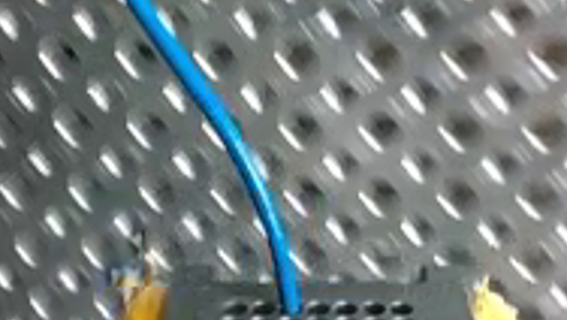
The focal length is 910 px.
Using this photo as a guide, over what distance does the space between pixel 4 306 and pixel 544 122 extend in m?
0.167

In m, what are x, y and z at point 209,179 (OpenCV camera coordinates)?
(-0.020, 0.005, 0.241)

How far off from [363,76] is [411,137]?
20mm

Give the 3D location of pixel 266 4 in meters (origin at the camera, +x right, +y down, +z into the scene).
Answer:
(-0.004, -0.036, 0.215)

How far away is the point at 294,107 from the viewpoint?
227mm

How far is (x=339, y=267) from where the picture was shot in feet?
0.821

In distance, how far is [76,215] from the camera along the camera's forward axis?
254 millimetres

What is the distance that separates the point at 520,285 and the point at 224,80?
0.318 ft

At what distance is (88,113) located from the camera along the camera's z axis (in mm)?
237

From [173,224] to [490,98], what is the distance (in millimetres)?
93

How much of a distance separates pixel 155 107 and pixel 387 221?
68 millimetres

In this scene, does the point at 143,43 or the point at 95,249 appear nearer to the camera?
the point at 143,43

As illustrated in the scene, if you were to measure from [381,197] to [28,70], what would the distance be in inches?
3.79

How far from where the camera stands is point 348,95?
0.224m

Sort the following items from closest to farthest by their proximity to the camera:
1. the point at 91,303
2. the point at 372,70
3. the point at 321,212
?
the point at 372,70 → the point at 321,212 → the point at 91,303

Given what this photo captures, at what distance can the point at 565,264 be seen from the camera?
238 millimetres

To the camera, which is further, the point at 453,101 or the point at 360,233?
the point at 360,233

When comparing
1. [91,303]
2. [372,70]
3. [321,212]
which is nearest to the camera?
[372,70]

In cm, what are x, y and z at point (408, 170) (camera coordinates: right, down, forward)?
(3.2, 0.3, 23.1)

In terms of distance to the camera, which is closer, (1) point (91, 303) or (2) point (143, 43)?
(2) point (143, 43)

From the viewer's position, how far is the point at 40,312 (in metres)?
0.275

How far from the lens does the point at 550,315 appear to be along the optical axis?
0.812ft

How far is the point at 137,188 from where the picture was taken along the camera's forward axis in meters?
0.247
